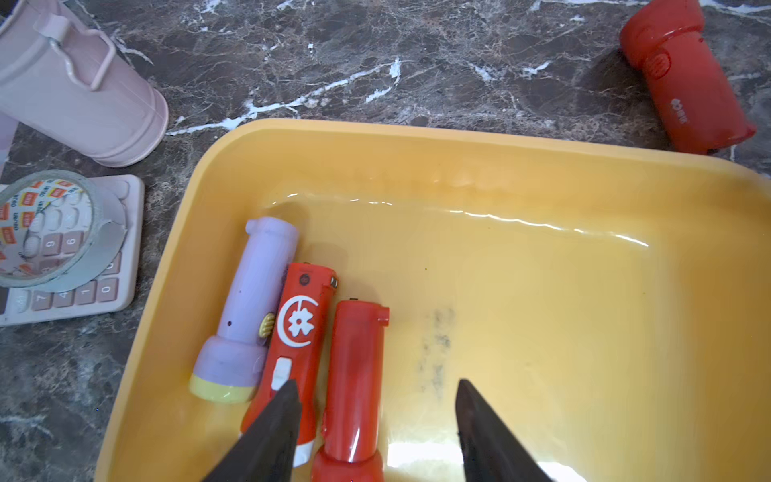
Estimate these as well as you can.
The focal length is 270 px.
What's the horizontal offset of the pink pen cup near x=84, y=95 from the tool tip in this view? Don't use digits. Left nine inches.
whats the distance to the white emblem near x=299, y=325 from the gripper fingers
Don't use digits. Four inches.
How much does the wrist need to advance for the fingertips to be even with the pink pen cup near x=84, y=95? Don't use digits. Seven inches.
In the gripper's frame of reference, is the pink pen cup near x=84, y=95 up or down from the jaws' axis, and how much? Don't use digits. Up three inches.
